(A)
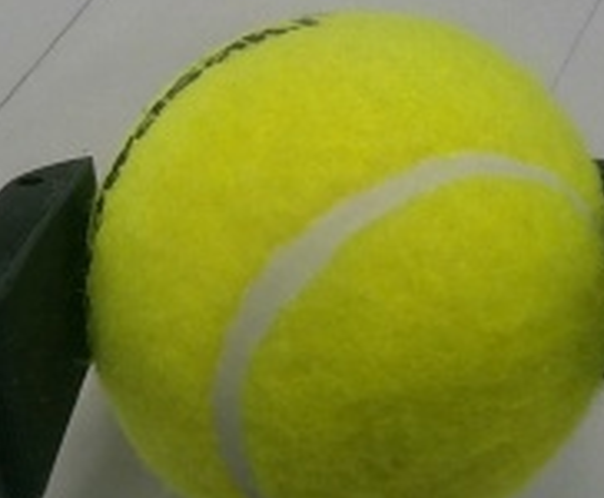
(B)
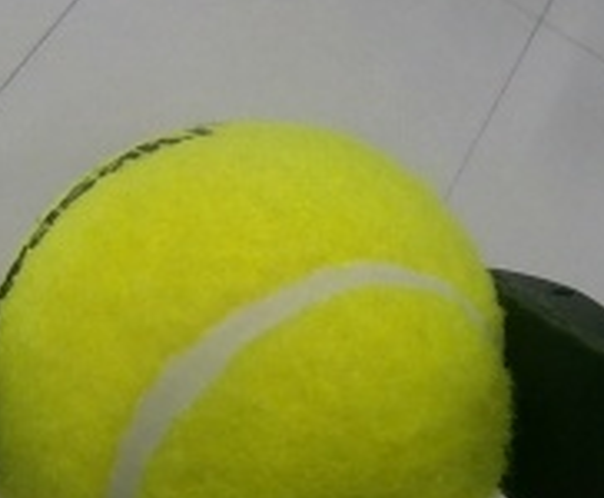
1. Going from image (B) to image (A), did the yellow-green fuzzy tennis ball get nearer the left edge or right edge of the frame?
right edge
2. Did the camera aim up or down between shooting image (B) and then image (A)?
down
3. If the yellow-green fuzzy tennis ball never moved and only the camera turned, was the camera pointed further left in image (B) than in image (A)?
no
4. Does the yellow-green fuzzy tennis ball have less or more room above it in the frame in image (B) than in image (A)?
more
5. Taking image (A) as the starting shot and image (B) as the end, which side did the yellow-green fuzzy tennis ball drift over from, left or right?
right
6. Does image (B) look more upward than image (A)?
yes
